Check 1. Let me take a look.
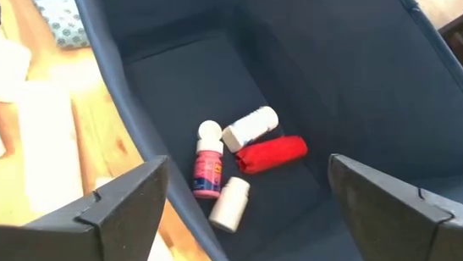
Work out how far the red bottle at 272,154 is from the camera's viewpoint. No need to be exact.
41 cm
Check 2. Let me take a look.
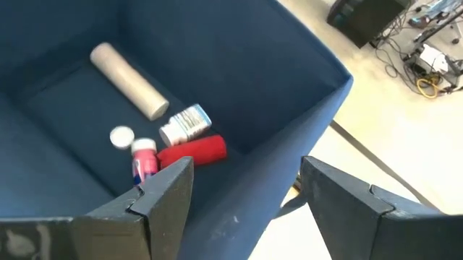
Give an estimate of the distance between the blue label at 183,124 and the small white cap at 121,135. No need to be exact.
10 cm
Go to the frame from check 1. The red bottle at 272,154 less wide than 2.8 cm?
no
